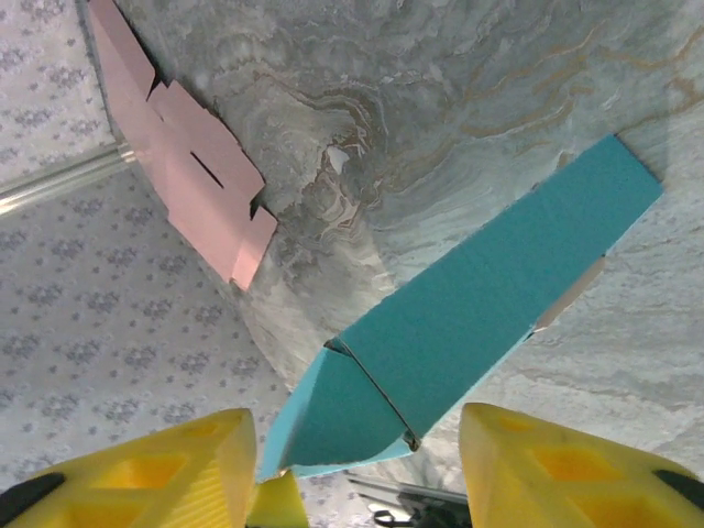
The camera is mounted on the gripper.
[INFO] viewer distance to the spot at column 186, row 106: 39.1cm
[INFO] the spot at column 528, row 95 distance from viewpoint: 16.8cm
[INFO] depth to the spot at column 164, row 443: 7.5cm
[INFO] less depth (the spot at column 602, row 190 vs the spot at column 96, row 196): the spot at column 602, row 190
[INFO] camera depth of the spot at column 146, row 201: 81.8cm
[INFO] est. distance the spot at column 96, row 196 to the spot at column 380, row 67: 75.6cm
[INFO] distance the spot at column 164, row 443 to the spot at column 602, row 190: 14.3cm
